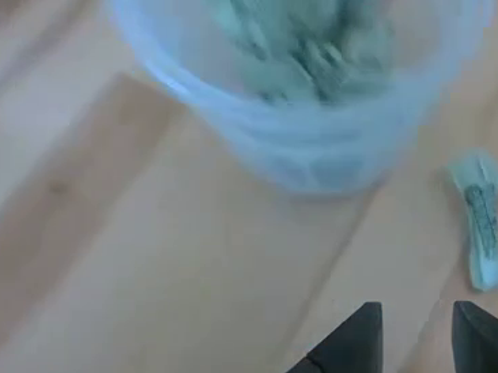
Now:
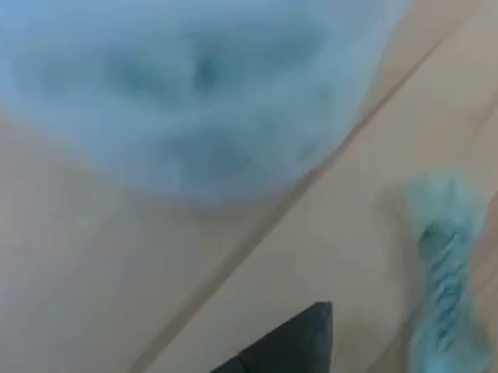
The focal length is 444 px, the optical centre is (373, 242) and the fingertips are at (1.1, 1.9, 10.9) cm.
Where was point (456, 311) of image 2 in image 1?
[494, 234]
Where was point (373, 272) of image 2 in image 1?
[435, 227]
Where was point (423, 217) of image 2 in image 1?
[463, 182]
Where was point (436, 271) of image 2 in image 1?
[477, 213]
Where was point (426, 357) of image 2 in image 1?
[481, 264]
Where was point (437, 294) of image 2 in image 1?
[481, 226]
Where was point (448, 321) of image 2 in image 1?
[490, 241]
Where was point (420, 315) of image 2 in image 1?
[471, 242]
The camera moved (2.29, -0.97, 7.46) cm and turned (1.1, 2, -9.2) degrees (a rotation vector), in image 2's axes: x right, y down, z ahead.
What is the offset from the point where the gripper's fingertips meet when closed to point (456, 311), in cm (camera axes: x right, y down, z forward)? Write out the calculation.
Match in image 1: (494, 234)
Lens distortion: small
With the camera's turn undone = (494, 234) rotated by (-1.1, -2, 9.2) degrees = (477, 261)
Disparity in y = 261 - 311 = -50 px
Pixels from centre = 261 - 242 = 19 px
Depth = (focal length · move down - pixels from centre · move ahead) / disparity = (444 · (-0.97) - 19 · 7.46) / (-50) = (-430.68 - 141.74) / (-50) = -572.42 / (-50) = 11.4 cm
Right of the camera = (x - centre x) · depth / focal length = (456 - 373) · 11.4 / 444 = 2.1 cm
Down from the camera = (y - centre y) · depth / focal length = (311 - 242) · 11.4 / 444 = 1.8 cm
Offset = (right, down, depth) - fingertips = (2.1, 1.8, 11.4) - (1.1, 1.9, 10.9) = (1.0, -0.1, 0.5) cm
Between the fingers? maybe
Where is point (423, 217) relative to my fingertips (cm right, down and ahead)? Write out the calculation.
Match in image 1: (463, 182)
Lens distortion: small
With the camera's turn undone = (463, 182) rotated by (-1.1, -2, 9.2) degrees = (455, 205)
Disparity in x = 455 - 423 = 32 px
Pixels from centre = 455 - 373 = 82 px
Depth = (focal length · move right - pixels from centre · move ahead) / disparity = (444 · 2.29 - 82 · 7.46) / 32 = (1016.76 - 611.72) / 32 = 405.04 / 32 = 12.7 cm
Right of the camera = (x - centre x) · depth / focal length = (423 - 373) · 12.7 / 444 = 1.4 cm
Down from the camera = (y - centre y) · depth / focal length = (217 - 242) · 12.7 / 444 = -0.7 cm
Offset = (right, down, depth) - fingertips = (1.4, -0.7, 12.7) - (1.1, 1.9, 10.9) = (0.3, -2.6, 1.8) cm
Between the fingers? no
